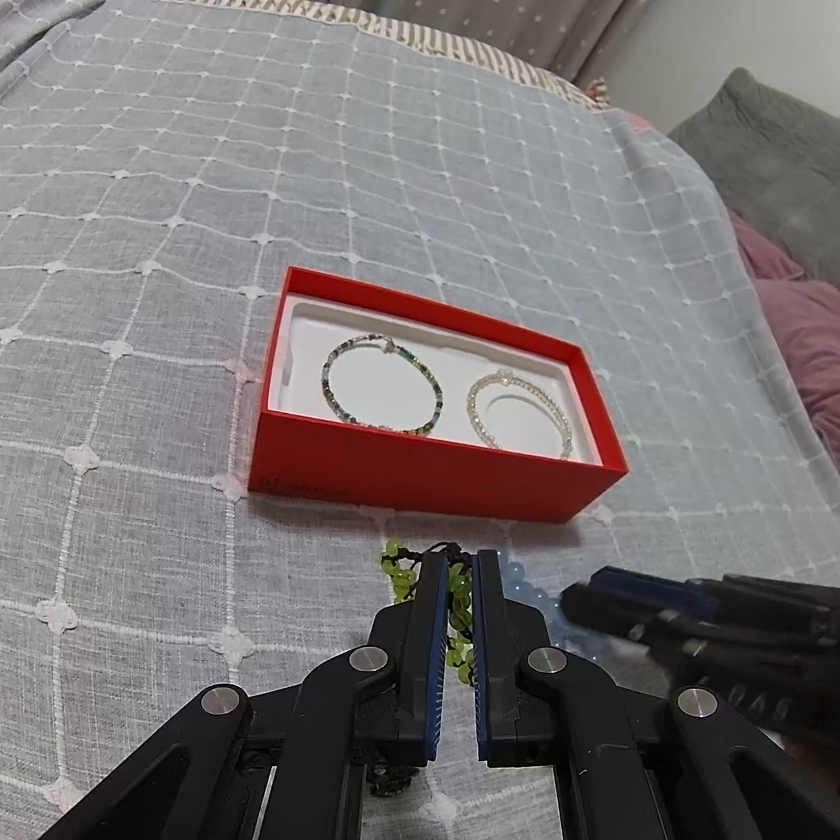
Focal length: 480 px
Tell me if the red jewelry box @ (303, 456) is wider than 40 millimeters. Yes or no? yes
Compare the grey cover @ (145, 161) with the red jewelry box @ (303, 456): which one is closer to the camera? the red jewelry box
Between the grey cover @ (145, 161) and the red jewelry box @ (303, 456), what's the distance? roughly 36.7 centimeters
